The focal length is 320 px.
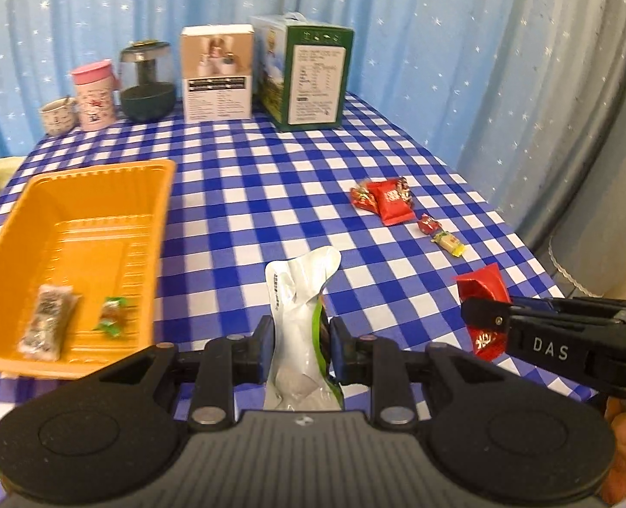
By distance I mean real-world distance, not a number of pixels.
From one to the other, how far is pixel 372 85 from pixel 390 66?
0.265 ft

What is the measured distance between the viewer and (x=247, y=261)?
13.66 inches

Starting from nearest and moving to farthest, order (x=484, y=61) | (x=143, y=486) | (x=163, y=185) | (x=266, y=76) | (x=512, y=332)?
(x=143, y=486) → (x=512, y=332) → (x=163, y=185) → (x=266, y=76) → (x=484, y=61)

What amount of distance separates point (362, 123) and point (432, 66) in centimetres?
40.2

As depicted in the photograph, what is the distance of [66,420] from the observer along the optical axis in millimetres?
46

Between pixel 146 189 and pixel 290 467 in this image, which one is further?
pixel 146 189

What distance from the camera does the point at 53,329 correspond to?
22.3cm

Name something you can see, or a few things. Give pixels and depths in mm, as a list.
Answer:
- small mug (57, 115): 472 mm
- red packet (482, 289): 196 mm
- pink cup (93, 94): 483 mm
- white box (217, 74): 517 mm
- orange basket (157, 214): 287 mm
- green box (314, 85): 519 mm

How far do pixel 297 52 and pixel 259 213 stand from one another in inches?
11.57

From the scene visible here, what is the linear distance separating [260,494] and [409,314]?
305 mm

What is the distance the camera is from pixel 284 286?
0.516ft

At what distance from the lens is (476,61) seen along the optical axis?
2.596 feet

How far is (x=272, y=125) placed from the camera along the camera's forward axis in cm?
58.6

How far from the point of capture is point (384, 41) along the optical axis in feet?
2.45

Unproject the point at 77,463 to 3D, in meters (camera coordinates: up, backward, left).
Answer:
(-0.039, -0.037, 0.042)

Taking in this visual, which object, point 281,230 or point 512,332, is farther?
point 281,230

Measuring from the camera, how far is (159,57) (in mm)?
503

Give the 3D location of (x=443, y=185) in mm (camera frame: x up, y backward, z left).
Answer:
(116, -513, -226)
